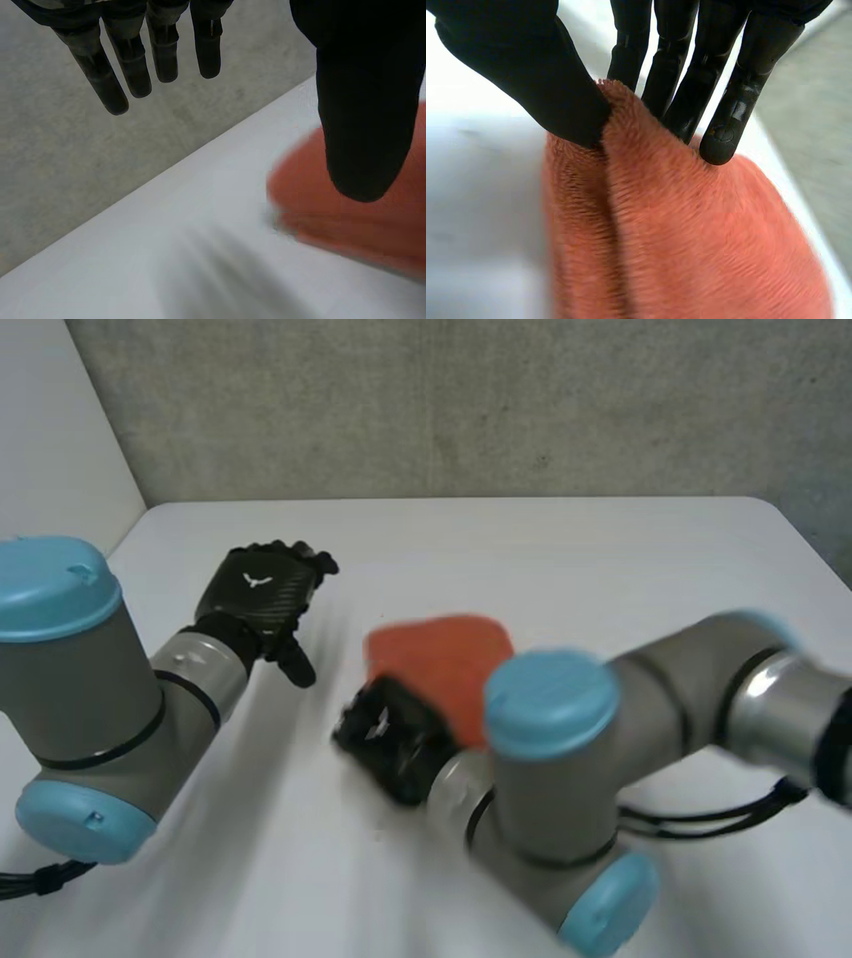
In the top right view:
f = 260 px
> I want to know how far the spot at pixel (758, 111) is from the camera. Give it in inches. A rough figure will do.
31 inches.
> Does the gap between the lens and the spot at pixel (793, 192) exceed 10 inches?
Yes.
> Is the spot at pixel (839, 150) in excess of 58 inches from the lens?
No.
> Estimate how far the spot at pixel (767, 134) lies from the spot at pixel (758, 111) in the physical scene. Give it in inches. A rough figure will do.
3 inches.
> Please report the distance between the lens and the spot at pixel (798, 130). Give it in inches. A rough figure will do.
27 inches.
